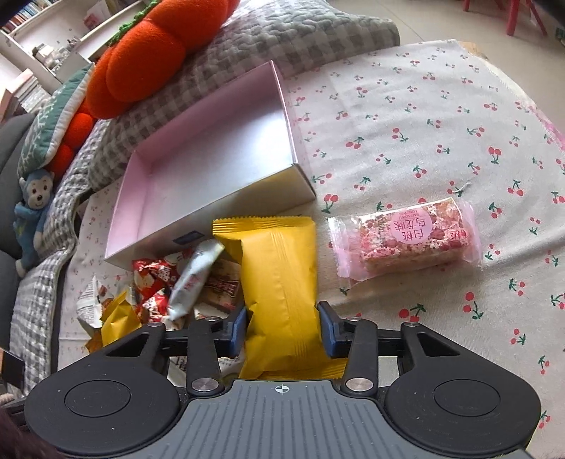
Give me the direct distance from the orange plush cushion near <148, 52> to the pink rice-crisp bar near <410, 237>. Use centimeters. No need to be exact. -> 40 centimeters.
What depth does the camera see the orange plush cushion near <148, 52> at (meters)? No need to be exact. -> 0.26 meters.
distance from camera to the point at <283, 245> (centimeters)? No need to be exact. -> 14 centimeters.
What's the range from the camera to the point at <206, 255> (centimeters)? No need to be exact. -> 20 centimeters.
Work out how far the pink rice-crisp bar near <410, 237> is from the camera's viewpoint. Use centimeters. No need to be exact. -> 14 centimeters.
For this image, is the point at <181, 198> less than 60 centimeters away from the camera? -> Yes.
